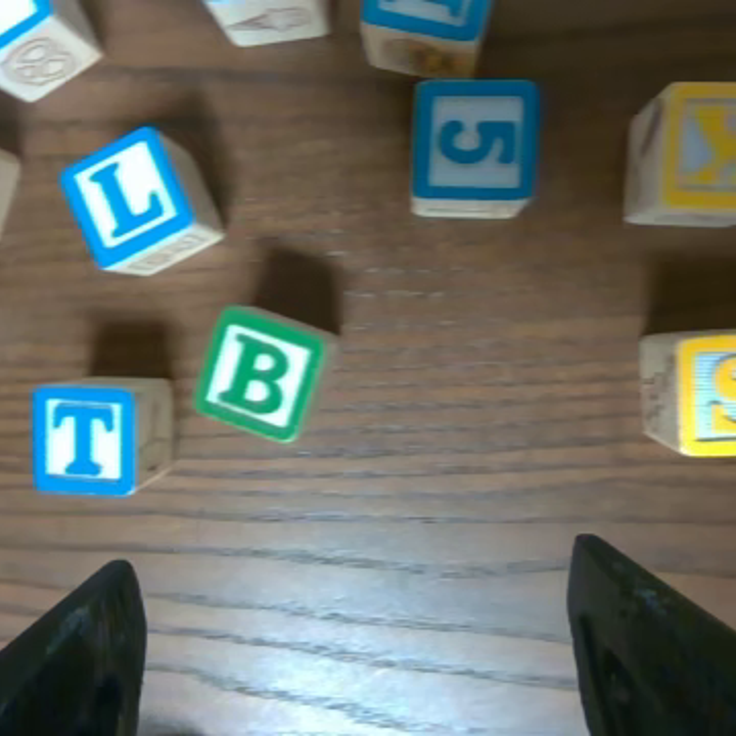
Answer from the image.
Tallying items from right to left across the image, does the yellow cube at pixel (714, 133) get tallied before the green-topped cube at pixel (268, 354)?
yes
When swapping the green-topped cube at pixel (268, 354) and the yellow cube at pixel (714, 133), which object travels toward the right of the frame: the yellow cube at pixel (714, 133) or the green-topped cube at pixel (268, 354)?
the green-topped cube
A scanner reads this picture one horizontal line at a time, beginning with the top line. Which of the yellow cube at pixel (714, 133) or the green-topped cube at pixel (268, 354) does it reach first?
the yellow cube
